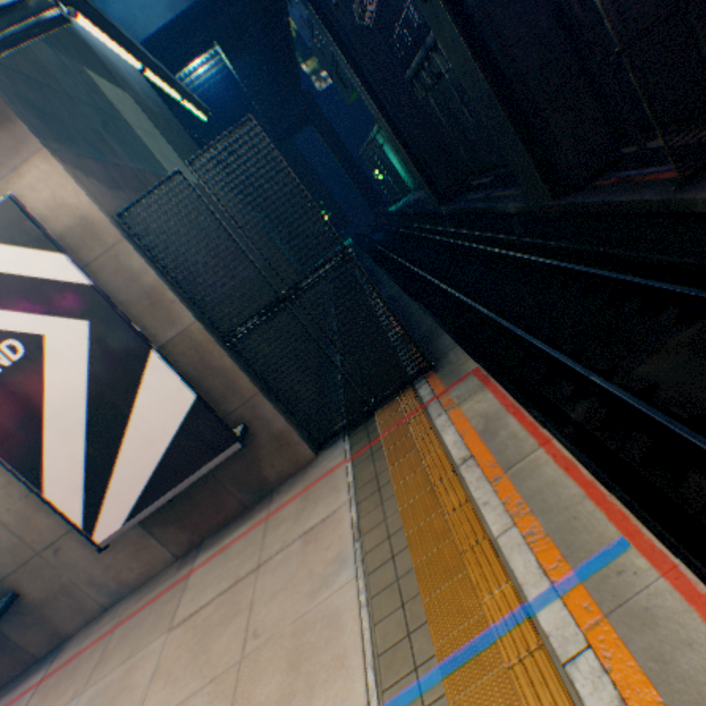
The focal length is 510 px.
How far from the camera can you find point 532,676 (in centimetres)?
330

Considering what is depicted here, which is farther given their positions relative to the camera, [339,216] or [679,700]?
[339,216]

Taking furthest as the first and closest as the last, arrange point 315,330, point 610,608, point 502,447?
point 315,330, point 502,447, point 610,608

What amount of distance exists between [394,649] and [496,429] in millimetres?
2691

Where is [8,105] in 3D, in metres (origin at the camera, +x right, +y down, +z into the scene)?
(-4.51, -3.30, 7.29)

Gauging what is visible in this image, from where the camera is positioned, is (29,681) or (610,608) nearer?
(610,608)

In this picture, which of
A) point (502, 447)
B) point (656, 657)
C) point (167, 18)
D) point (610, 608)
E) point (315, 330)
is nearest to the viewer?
point (656, 657)

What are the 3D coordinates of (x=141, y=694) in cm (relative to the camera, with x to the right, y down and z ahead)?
(-245, 405, 640)

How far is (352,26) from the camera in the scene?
23.0 m

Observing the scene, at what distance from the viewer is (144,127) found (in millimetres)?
14383

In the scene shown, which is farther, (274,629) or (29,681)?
(29,681)

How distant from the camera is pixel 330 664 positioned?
15.3 ft

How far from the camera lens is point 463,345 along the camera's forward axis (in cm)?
1098

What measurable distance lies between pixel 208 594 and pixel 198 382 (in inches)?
122

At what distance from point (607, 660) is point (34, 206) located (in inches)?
336

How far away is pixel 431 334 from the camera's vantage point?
34.1 feet

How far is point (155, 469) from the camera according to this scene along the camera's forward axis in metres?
7.83

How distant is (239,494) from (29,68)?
7927 millimetres

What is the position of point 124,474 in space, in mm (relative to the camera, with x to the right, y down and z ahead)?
(-3248, 1758, 7822)

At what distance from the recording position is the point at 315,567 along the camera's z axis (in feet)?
20.0

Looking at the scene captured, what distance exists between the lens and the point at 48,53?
35.3 feet

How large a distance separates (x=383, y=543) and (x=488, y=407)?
2.20 m

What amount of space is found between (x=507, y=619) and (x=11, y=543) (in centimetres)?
849
